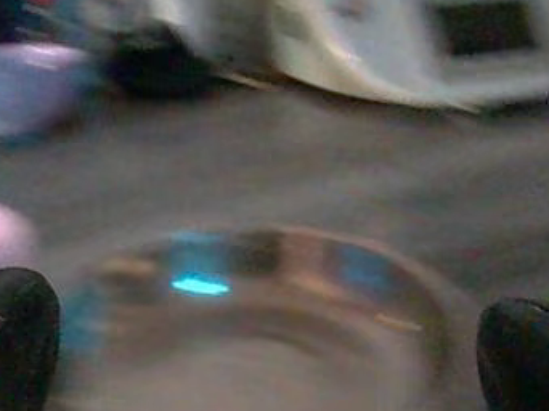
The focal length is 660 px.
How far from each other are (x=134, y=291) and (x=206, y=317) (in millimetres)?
31

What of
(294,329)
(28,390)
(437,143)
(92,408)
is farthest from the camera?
(437,143)

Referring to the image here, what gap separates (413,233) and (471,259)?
0.123 feet

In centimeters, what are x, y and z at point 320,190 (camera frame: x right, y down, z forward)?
(2.7, -0.8, 39.9)

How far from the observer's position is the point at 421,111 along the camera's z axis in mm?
532

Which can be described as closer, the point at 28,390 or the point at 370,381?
the point at 28,390

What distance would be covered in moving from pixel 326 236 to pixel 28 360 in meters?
0.195

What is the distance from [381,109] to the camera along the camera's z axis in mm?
540

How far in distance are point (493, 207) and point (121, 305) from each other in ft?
0.706

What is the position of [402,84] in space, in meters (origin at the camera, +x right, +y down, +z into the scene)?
(0.097, -0.092, 0.522)

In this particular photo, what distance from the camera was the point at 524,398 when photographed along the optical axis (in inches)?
3.50

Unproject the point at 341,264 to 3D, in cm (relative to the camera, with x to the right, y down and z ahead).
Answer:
(2.6, 2.4, 26.2)

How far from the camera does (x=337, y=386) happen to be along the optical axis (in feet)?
0.740

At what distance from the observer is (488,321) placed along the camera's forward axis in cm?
10.0

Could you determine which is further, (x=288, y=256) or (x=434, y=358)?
(x=288, y=256)

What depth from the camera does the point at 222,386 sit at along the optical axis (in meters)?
0.231

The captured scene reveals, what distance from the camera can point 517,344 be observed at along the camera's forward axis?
0.091 metres

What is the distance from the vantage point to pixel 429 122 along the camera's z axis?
0.507 meters

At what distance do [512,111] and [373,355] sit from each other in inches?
13.48

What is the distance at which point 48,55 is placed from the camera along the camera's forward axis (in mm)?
563

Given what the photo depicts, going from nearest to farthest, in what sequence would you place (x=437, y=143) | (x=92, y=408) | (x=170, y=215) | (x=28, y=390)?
1. (x=28, y=390)
2. (x=92, y=408)
3. (x=170, y=215)
4. (x=437, y=143)

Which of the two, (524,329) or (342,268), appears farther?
(342,268)
